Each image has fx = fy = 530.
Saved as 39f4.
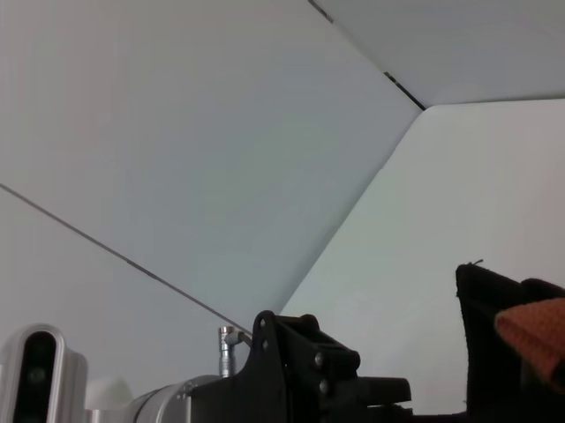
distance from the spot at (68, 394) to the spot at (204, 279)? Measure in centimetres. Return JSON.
{"answer_cm": 42.5}

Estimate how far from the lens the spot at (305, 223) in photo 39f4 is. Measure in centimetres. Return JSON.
{"answer_cm": 73.1}

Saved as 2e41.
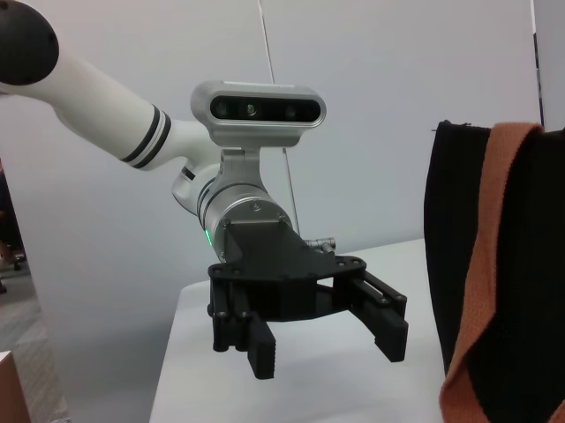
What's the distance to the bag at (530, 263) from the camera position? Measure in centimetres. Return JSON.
{"answer_cm": 25.3}

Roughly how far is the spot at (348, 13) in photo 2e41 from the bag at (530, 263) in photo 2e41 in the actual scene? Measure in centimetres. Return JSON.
{"answer_cm": 59.6}

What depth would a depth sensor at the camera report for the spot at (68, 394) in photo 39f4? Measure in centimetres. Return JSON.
{"answer_cm": 26.7}

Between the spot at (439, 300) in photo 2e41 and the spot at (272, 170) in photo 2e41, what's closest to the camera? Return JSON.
{"answer": "spot at (439, 300) in photo 2e41"}

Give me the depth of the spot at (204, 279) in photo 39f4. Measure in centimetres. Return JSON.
{"answer_cm": 69.2}

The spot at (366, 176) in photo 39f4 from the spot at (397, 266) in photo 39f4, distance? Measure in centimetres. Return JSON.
{"answer_cm": 19.6}

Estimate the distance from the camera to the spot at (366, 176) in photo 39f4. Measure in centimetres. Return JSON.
{"answer_cm": 75.2}

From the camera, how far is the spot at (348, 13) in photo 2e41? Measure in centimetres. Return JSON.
{"answer_cm": 76.3}

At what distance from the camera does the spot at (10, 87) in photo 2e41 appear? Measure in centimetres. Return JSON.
{"answer_cm": 42.3}

